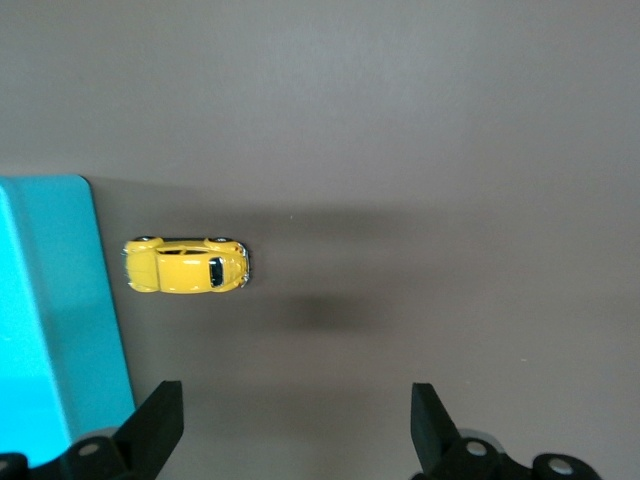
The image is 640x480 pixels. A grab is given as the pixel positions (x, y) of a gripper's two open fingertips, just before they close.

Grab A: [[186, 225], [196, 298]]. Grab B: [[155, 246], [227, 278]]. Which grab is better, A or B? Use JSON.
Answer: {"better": "A", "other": "too_narrow"}

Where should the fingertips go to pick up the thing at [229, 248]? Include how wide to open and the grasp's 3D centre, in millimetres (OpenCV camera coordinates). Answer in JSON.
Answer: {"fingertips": [[178, 222], [190, 300]], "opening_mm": 73, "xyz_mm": [-123, 16, 343]}

